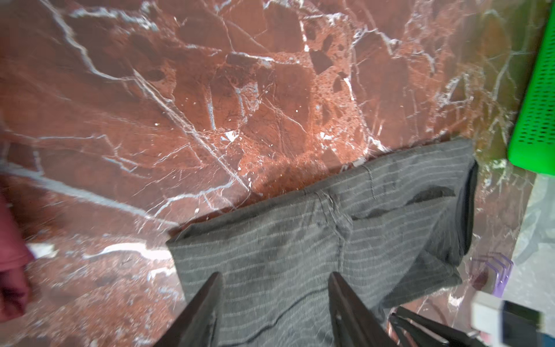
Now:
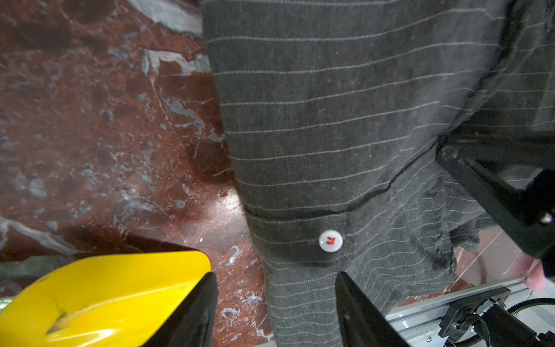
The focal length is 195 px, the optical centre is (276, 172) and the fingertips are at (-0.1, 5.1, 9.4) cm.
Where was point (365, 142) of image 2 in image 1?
[252, 307]
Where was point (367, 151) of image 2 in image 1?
[254, 311]
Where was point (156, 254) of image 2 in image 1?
out of view
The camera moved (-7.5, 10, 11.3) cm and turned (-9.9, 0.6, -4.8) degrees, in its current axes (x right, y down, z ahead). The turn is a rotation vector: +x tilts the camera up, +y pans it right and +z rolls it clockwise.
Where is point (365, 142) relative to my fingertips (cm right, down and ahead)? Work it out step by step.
Match in image 1: (252, 307)
Lens distortion: small
Corrected for the turn = (252, 307) rotated by (9.9, -0.6, 4.8) degrees = (243, 260)
Parallax in x = 243 - 365 = -122 px
Pixels from centre = 243 - 276 = -33 px
Depth = (focal length · move right - pixels from centre · move ahead) / parallax = (195 · (-7.5) - (-33) · 11.3) / (-122) = (-1462.5 - (-372.9)) / (-122) = -1089.6 / (-122) = 8.9 cm
Right of the camera = (x - centre x) · depth / focal length = (365 - 276) · 8.9 / 195 = 4.1 cm
Down from the camera = (y - centre y) · depth / focal length = (142 - 172) · 8.9 / 195 = -1.4 cm
From the fingertips = (right, down, depth) - fingertips = (4.1, -1.4, 8.9) - (-0.1, 5.1, 9.4) = (4.2, -6.5, -0.5) cm
Between the fingers? no
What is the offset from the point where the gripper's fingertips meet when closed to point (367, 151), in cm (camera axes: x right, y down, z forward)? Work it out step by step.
Match in image 1: (254, 311)
Lens distortion: small
Corrected for the turn = (254, 311) rotated by (9.9, -0.6, 4.8) degrees = (245, 263)
Parallax in x = 245 - 367 = -122 px
Pixels from centre = 245 - 276 = -31 px
Depth = (focal length · move right - pixels from centre · move ahead) / parallax = (195 · (-7.5) - (-31) · 11.3) / (-122) = (-1462.5 - (-350.3)) / (-122) = -1112.2 / (-122) = 9.1 cm
Right of the camera = (x - centre x) · depth / focal length = (367 - 276) · 9.1 / 195 = 4.2 cm
Down from the camera = (y - centre y) · depth / focal length = (151 - 172) · 9.1 / 195 = -1.0 cm
From the fingertips = (right, down, depth) - fingertips = (4.2, -1.0, 9.1) - (-0.1, 5.1, 9.4) = (4.3, -6.1, -0.3) cm
Between the fingers? no
